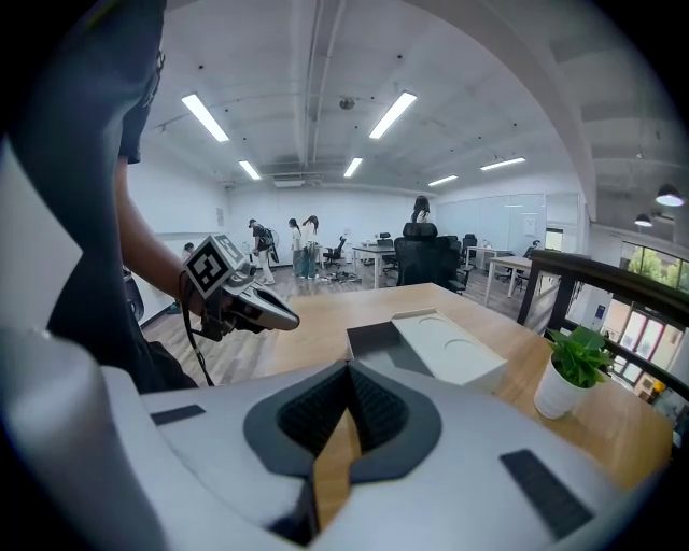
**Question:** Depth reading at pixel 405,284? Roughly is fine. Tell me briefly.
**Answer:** Close to 1.7 metres.

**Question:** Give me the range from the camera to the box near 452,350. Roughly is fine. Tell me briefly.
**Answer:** Estimated at 0.3 metres.

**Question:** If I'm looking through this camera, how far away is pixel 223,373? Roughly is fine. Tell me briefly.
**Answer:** Roughly 1.2 metres.

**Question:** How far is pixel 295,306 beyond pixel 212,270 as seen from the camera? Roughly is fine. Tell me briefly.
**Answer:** Looks like 0.5 metres.

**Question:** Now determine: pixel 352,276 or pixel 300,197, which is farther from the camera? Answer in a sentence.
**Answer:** The more distant is pixel 300,197.

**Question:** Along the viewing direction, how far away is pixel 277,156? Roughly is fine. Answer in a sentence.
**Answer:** It's roughly 3.7 metres from the lens.

